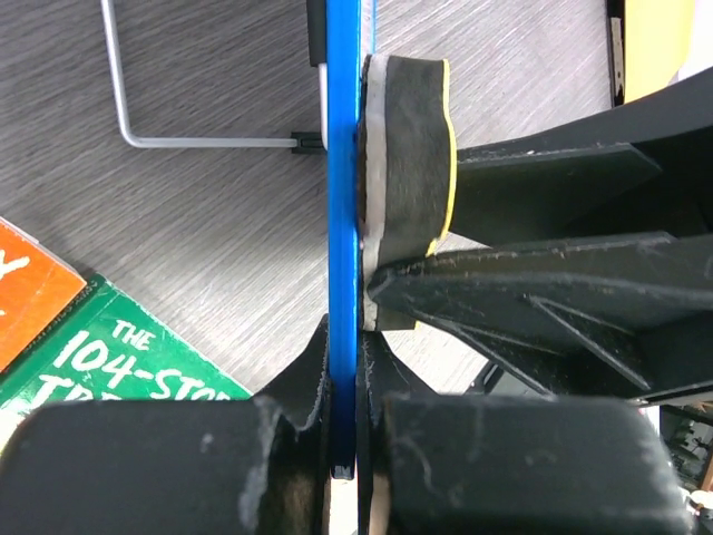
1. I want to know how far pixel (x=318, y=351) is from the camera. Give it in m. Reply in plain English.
From where the picture was taken, pixel (x=318, y=351) is about 0.109 metres away.
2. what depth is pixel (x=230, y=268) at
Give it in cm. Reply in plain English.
Looking through the camera, pixel (x=230, y=268) is about 25.4 centimetres away.
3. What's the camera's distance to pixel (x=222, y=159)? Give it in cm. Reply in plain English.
Looking through the camera, pixel (x=222, y=159) is about 23.9 centimetres away.
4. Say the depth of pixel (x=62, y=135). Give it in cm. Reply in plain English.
The range from the camera to pixel (x=62, y=135) is 19.0 centimetres.
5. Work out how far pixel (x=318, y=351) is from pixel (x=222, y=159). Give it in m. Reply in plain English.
The estimated distance from pixel (x=222, y=159) to pixel (x=318, y=351) is 0.166 metres.
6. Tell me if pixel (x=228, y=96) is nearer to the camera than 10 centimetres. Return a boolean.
false
